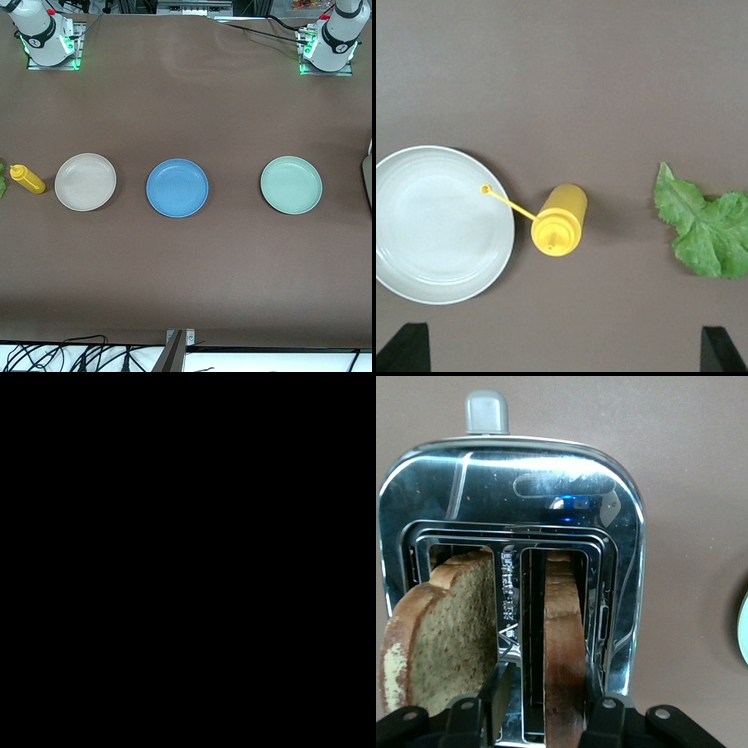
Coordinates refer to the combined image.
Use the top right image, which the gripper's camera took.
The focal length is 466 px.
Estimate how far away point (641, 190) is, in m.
0.57
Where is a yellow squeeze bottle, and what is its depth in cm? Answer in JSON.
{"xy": [559, 219], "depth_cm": 43.2}
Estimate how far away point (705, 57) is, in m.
0.55
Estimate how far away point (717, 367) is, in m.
0.13
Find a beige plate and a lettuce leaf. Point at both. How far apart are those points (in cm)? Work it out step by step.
Beige plate: pixel (433, 225), depth ≈ 58.0 cm
Lettuce leaf: pixel (717, 228), depth ≈ 56.5 cm
Offset across the image ≈ 35.2 cm
Depth offset = 58.0 − 56.5 = 1.5 cm
Straight-line distance = √(offset across the image² + depth offset²) = √(35.2² + 1.5²) = 35.2 cm
